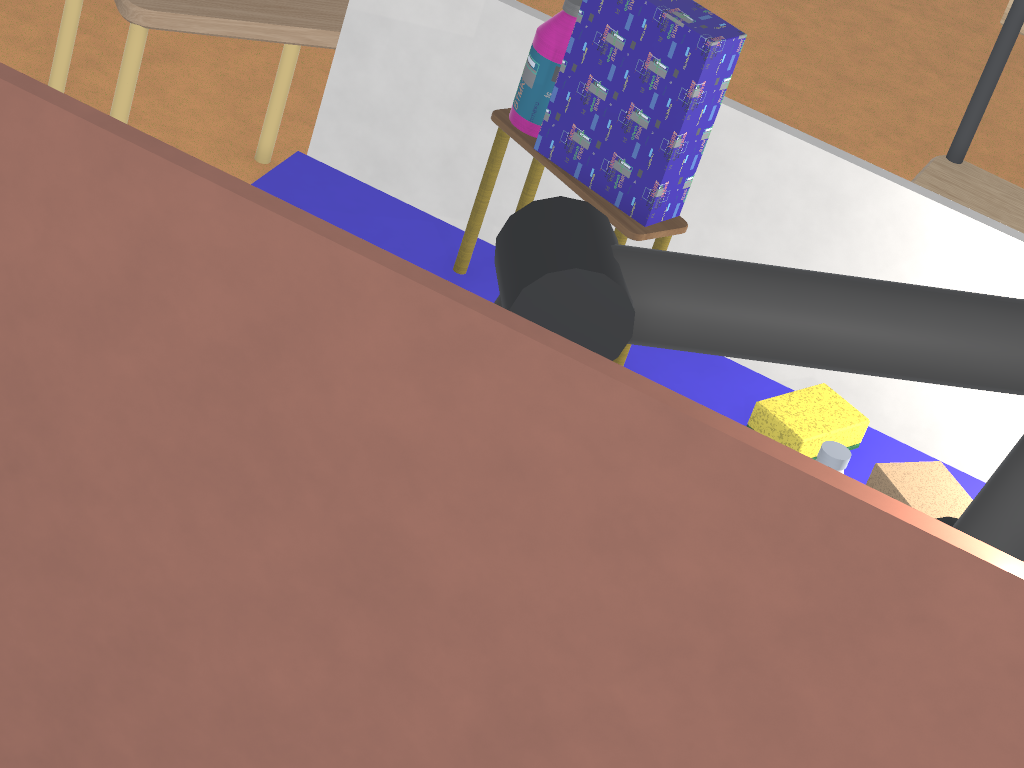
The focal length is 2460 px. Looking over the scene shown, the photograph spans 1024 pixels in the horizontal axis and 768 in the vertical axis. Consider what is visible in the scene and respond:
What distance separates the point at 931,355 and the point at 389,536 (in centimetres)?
52.1

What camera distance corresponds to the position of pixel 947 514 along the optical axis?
253.2cm

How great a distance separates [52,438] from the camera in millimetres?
1874

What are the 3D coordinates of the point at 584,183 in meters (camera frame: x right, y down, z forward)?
(0.076, -0.209, 2.563)

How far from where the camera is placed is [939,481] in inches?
101.63

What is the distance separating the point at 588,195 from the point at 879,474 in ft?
1.382

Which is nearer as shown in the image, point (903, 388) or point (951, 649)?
point (951, 649)

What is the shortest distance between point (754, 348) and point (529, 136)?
65.9 cm

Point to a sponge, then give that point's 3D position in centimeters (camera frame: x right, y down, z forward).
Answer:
(809, 420), at (31.6, 3.9, 260.9)

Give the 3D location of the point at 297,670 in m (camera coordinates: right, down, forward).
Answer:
(-0.163, 0.218, 1.873)

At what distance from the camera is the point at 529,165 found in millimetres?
2814

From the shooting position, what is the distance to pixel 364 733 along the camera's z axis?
1.872m

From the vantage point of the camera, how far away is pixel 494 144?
2.645 m

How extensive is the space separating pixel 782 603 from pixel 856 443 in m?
1.001

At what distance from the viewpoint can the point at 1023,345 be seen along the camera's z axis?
6.695 ft

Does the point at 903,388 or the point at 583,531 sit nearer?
the point at 583,531

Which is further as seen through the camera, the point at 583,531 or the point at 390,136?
the point at 390,136

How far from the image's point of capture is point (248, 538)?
1838mm
